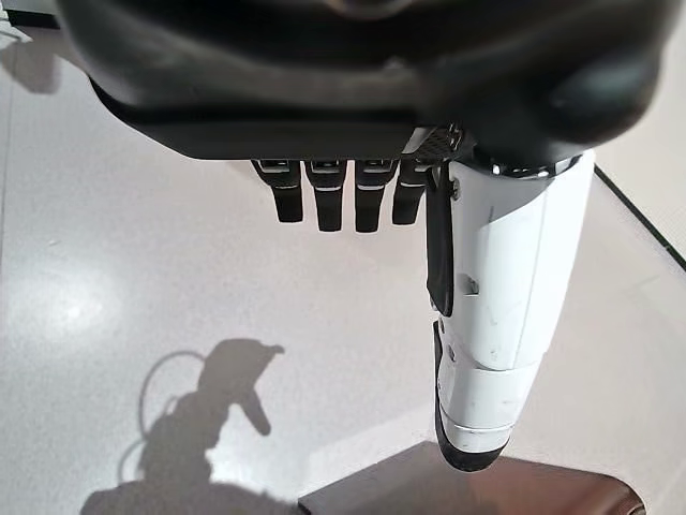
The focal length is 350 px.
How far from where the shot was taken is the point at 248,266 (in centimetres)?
70.9

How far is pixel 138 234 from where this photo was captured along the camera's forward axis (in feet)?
2.18

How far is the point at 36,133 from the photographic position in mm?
689

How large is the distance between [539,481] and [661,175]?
57.08 inches

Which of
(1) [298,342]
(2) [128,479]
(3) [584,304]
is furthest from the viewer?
(3) [584,304]

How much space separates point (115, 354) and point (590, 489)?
0.66 m

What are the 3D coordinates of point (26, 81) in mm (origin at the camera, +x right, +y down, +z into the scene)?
(-693, -368, 738)

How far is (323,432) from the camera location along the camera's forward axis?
604 mm

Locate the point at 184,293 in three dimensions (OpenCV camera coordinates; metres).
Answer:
(-0.305, 0.072, 0.639)

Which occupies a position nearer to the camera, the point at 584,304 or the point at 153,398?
the point at 153,398

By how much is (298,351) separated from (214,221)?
1.054 ft

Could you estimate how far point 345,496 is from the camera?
0.54m

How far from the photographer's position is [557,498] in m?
0.37

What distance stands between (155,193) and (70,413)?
16.30 inches

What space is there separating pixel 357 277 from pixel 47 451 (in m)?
0.57

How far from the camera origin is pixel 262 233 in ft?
2.49

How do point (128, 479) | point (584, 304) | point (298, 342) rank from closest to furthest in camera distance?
point (128, 479)
point (298, 342)
point (584, 304)

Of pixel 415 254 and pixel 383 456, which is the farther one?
pixel 415 254

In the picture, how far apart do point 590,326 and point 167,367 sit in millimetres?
1043

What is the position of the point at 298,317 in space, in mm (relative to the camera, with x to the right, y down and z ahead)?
(-106, 126, 694)

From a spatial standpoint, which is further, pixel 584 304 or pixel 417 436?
pixel 584 304

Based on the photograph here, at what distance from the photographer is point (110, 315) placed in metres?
0.58

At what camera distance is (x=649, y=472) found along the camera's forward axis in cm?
80.3
